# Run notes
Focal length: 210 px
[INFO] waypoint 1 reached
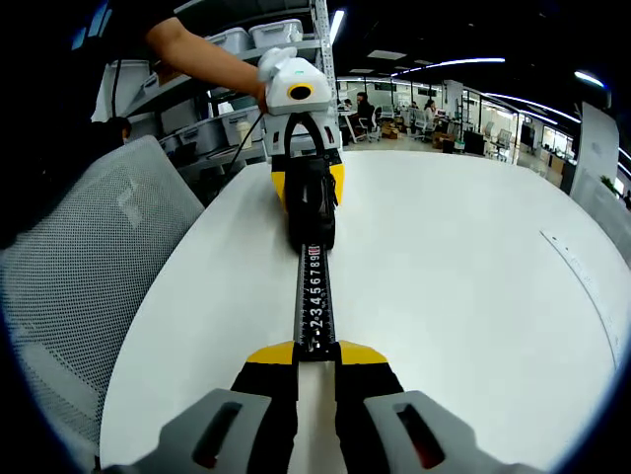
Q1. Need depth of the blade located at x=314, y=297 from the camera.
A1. Somewhere near 15.1 cm.

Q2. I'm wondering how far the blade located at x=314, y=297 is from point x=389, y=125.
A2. Best guess: 547.8 cm.

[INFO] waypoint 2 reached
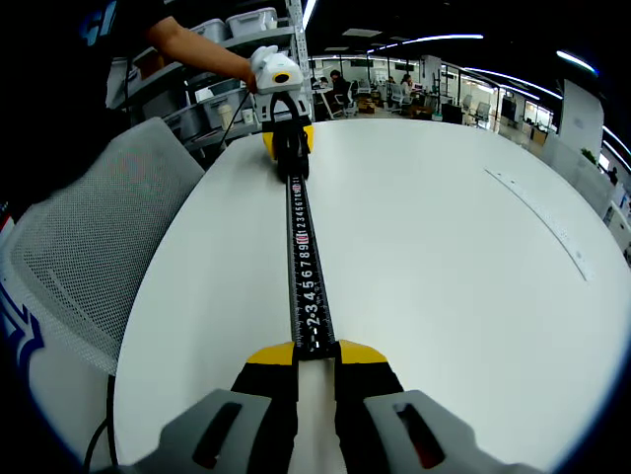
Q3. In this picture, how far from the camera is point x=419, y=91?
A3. Its depth is about 359.2 cm.

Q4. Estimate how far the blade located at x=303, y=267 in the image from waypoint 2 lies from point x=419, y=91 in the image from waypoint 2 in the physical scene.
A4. Approximately 560.2 cm.

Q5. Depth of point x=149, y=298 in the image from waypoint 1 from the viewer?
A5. Its depth is about 17.3 cm.

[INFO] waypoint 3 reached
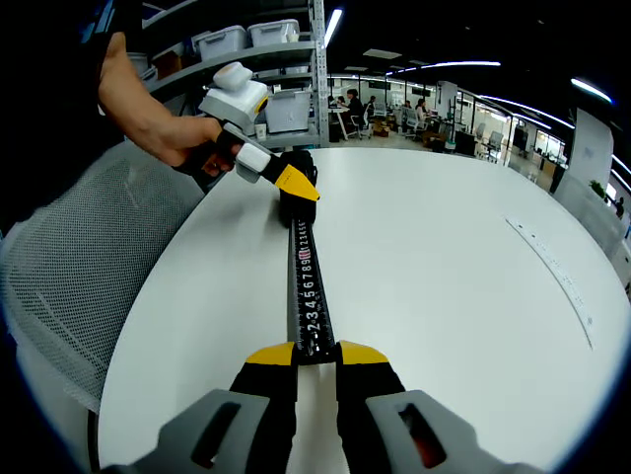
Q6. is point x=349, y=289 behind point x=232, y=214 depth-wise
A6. No.

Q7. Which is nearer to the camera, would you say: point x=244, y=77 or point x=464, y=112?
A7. Point x=244, y=77, it seems.

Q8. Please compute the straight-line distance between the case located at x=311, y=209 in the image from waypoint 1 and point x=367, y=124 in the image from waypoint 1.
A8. About 454.1 cm apart.

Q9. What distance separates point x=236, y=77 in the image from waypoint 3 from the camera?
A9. Looks like 17.2 cm.

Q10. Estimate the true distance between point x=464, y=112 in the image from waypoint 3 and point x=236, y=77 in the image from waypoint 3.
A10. approx 635.2 cm

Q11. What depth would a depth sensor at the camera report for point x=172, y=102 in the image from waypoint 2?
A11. I'd say 166.2 cm.

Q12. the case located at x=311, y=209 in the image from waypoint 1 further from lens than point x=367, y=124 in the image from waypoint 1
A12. No.

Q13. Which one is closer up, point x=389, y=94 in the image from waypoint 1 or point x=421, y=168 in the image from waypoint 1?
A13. The nearer one is point x=421, y=168 in the image from waypoint 1.

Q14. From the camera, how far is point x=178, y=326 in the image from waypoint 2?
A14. 14.2 cm from the camera.

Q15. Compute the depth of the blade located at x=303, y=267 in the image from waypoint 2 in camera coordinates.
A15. 16.7 cm, roughly.

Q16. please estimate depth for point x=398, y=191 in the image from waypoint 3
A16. Approximately 34.8 cm.

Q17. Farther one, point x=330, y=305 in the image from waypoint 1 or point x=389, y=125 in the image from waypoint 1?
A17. Farther: point x=389, y=125 in the image from waypoint 1

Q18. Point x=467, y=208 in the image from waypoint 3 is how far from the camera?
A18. Somewhere near 30.2 cm.

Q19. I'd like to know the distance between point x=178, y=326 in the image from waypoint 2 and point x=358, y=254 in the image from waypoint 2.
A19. Best guess: 17.6 cm.

